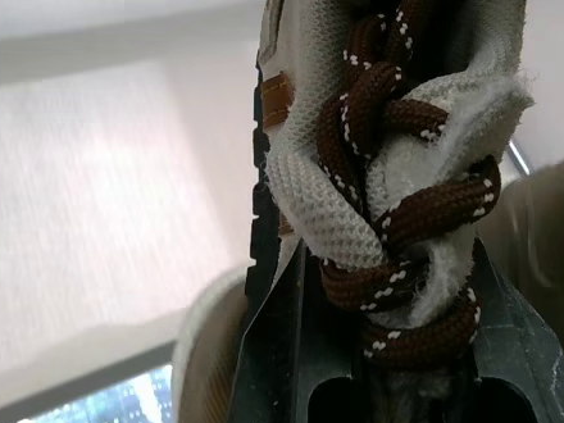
Q: How far away from the viewer does the point at (485, 295) sit?
A: 3 in
Q: please estimate depth for the point at (337, 100)
A: 3 in
Q: depth from camera for the point at (403, 55)
A: 3 in
Q: How far does the camera sit from the point at (342, 104)?
A: 3 in
